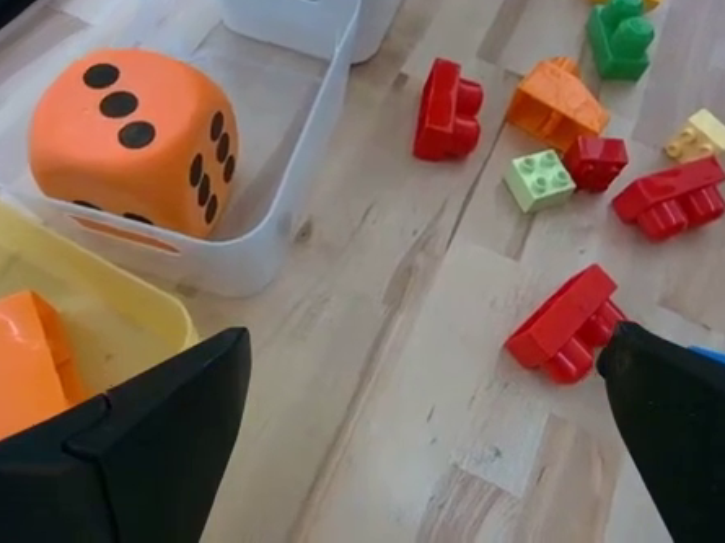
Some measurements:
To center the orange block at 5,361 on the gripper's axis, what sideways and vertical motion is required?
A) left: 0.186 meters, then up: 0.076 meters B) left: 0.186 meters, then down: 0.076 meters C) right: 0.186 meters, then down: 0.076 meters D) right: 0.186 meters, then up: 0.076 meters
B)
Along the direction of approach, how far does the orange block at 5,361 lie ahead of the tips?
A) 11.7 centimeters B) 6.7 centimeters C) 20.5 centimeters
A)
